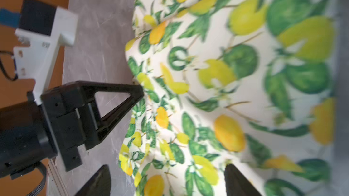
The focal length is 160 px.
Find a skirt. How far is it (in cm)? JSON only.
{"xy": [241, 79], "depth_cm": 10.3}
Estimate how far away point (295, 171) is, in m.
0.09
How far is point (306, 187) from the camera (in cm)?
9.1
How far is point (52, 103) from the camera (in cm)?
12.6
